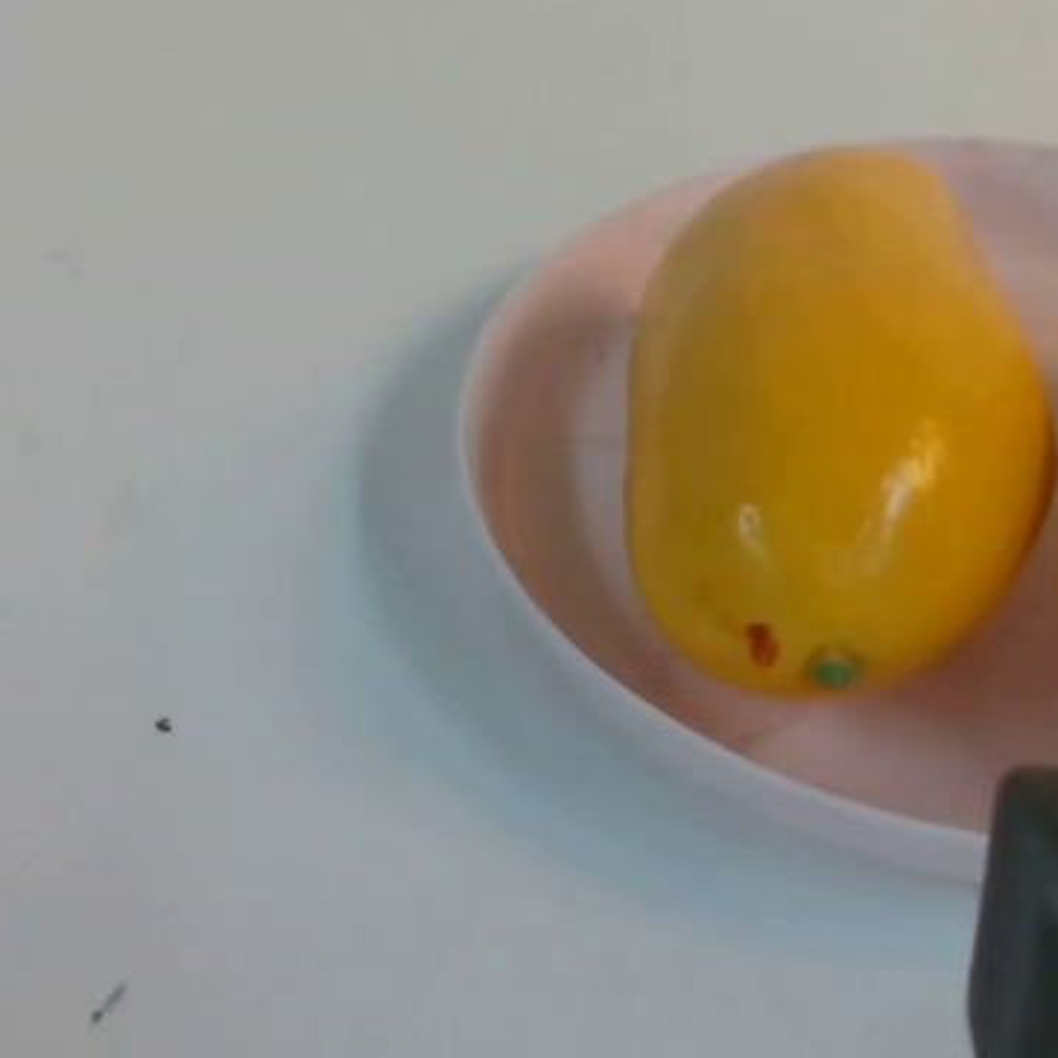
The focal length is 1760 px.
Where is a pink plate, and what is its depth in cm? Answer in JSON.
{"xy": [889, 778], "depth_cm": 26.9}
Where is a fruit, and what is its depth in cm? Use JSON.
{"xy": [840, 413], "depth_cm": 24.5}
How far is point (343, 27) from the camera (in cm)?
46.7
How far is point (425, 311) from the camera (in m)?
0.370
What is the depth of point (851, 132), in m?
0.415
